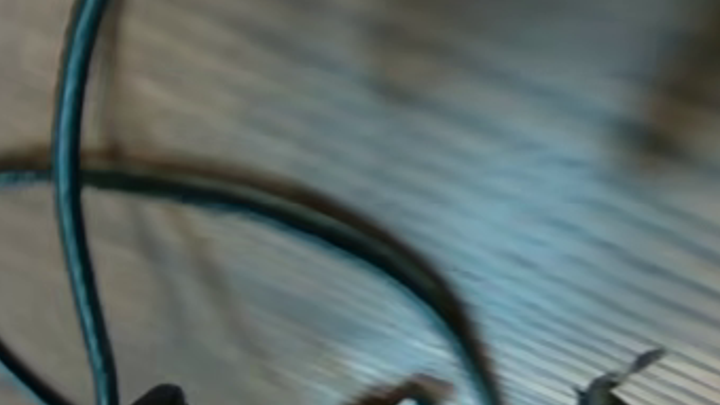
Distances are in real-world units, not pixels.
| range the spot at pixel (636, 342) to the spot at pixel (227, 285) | 3.4in |
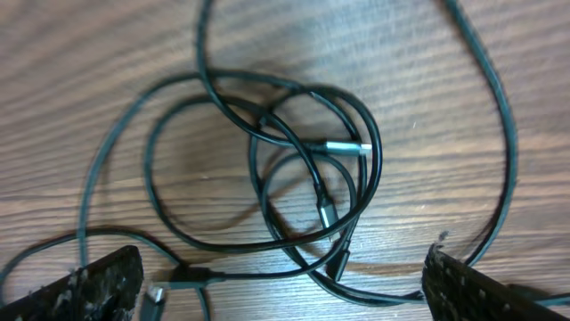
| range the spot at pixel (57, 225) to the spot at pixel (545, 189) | 13.1in |
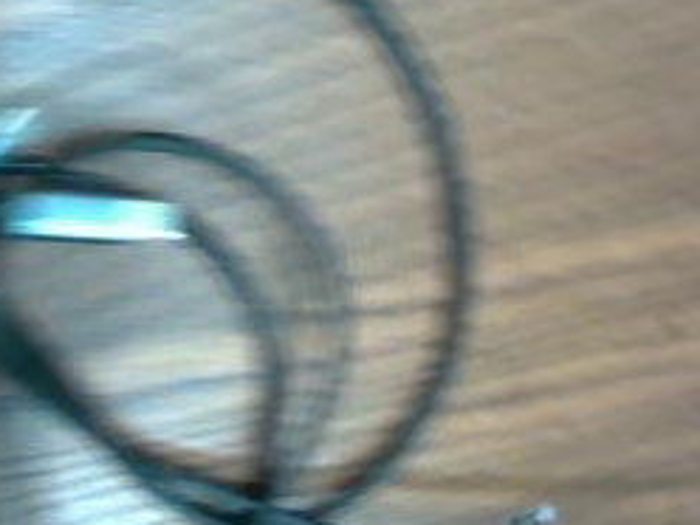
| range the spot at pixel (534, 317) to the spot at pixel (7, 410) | 5.4in |
